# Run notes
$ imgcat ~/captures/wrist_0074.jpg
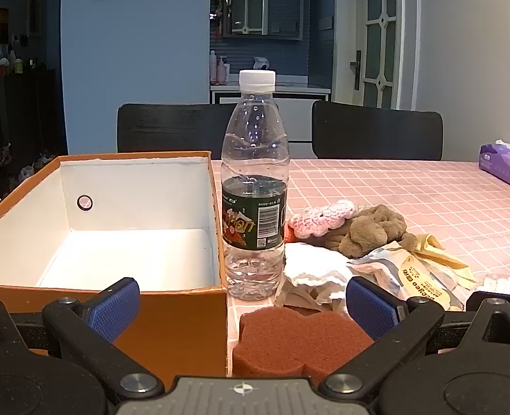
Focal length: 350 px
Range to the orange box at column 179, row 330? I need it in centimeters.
about 19.0 cm
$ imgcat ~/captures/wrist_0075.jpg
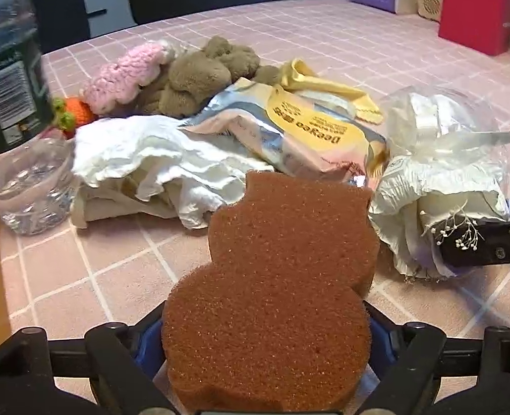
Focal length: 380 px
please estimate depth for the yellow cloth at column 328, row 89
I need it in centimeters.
about 32.3 cm
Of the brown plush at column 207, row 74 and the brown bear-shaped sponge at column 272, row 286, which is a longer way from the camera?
the brown plush
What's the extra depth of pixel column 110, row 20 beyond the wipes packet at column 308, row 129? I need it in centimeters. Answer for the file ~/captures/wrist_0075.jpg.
about 150.0 cm
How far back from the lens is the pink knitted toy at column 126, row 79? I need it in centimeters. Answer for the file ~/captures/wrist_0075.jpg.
about 25.2 cm
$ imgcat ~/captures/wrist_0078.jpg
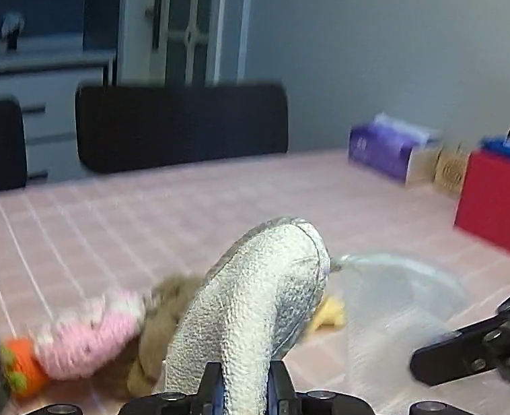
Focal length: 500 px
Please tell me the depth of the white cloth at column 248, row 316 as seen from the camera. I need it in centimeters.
about 14.6 cm
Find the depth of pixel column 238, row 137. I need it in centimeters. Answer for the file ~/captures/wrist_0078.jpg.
about 91.7 cm
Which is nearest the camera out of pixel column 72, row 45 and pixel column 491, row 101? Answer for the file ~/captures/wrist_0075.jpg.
pixel column 491, row 101
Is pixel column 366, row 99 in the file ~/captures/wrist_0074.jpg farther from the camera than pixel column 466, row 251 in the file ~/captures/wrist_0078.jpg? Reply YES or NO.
YES
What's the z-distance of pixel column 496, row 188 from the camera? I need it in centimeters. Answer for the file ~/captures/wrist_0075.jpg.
about 14.1 cm
